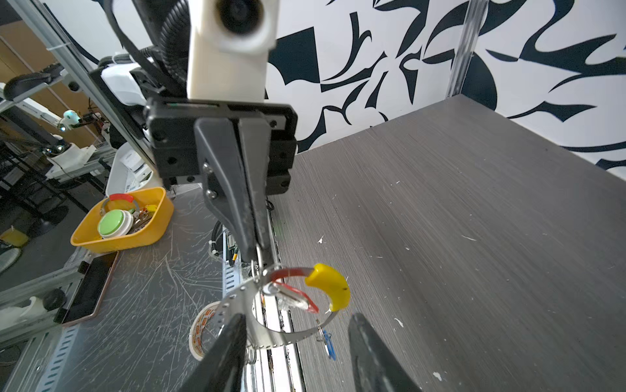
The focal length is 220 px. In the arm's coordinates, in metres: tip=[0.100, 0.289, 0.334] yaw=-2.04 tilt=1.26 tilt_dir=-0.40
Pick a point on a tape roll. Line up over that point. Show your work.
Tape roll: at (203, 326)
Going straight down, the gripper lands: below the picture
Gap right in the picture ≈ -0.256 m
Gap up in the picture ≈ 0.108 m
Picture right, in the arm's axes = (cos(yaw), sin(yaw)) = (cos(-2.04), sin(-2.04)) = (-0.452, -0.892)
Picture up, in the arm's axes = (-sin(yaw), cos(yaw)) = (0.892, -0.452)
Move = gap right · picture right + gap up · picture up = -0.256 · (-0.452, -0.892) + 0.108 · (0.892, -0.452) = (0.212, 0.180) m
New position = tip + move = (0.100, 0.289) + (0.212, 0.180) = (0.312, 0.469) m
Distance to move = √(0.212² + 0.180²) = 0.278 m
Already lined up (within 0.02 m)? 0.278 ≥ 0.02, so no
